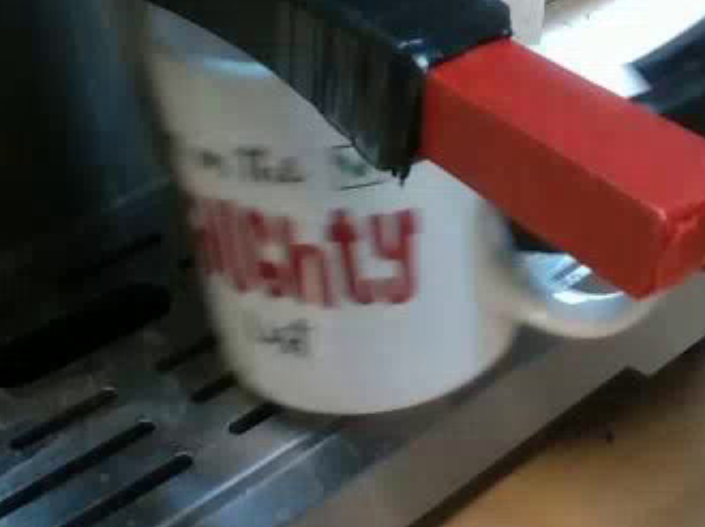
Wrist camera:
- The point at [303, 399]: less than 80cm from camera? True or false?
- true
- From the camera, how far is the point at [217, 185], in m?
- about 0.289m
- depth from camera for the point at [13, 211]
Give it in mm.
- about 372mm
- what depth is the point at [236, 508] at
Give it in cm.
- about 30.8cm
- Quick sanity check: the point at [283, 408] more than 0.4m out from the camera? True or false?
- false
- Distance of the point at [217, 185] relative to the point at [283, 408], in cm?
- about 7.1cm
